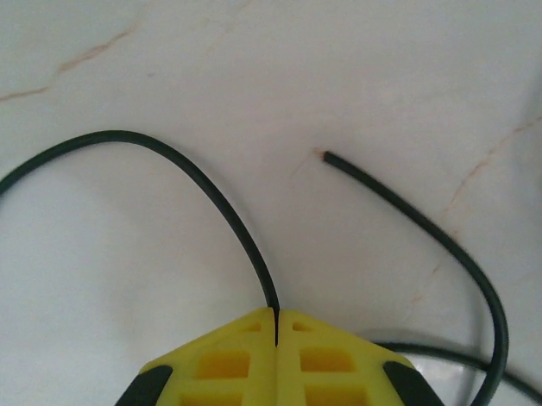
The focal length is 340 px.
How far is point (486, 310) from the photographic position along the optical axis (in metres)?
0.093

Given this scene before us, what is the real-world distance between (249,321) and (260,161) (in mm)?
42

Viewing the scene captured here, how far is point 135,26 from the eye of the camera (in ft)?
0.309

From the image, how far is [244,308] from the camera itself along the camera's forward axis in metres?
0.100

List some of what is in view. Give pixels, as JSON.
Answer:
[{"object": "black cable", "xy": [211, 194]}]

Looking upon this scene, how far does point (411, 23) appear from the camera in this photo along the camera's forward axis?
3.40 inches

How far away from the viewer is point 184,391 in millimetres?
57

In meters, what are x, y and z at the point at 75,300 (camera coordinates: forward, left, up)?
(0.106, 0.062, -0.031)

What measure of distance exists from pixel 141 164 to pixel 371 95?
0.221 feet

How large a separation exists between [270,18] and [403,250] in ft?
0.238

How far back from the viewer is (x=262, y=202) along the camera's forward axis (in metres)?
0.096

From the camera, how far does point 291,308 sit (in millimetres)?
99

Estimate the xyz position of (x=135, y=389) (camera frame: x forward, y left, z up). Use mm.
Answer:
(57, 23, -32)

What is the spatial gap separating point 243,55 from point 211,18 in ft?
0.044

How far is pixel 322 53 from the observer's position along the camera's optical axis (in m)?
0.090
